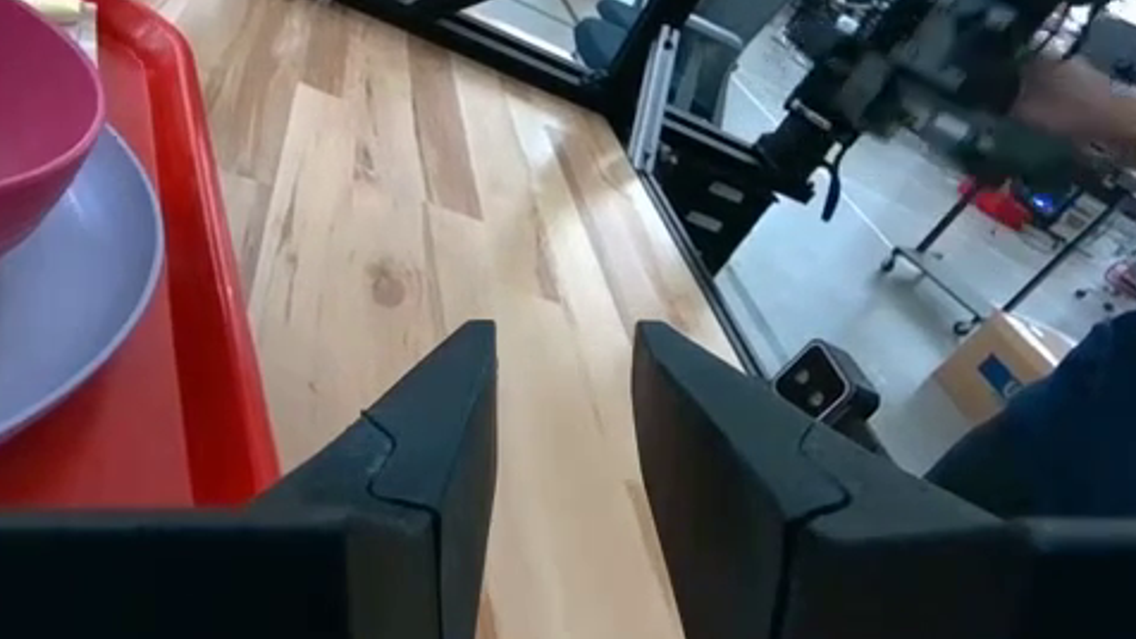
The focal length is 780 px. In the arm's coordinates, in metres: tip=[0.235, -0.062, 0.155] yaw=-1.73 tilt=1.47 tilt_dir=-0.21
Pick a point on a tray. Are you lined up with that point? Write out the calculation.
Tray: pixel (156, 437)
Spot straight below the gripper: below the image
Offset right in the image ~ -0.065 m
Offset up in the image ~ 0.112 m
Image right, in the arm's axes = (cos(yaw), sin(yaw)) = (cos(-1.73), sin(-1.73)) = (-0.159, -0.987)
Image up, in the arm's axes = (-sin(yaw), cos(yaw)) = (0.987, -0.159)
Move = offset right * image right + offset up * image up = -0.065 * (-0.159, -0.987) + 0.112 * (0.987, -0.159) = (0.121, 0.046) m
Target = tip + move = (0.235, -0.062) + (0.121, 0.046) = (0.356, -0.016) m
Length of the move = sqrt(0.121**2 + 0.046**2) = 0.129 m
Lined up (within 0.02 m)? 0.129 >= 0.02, so no
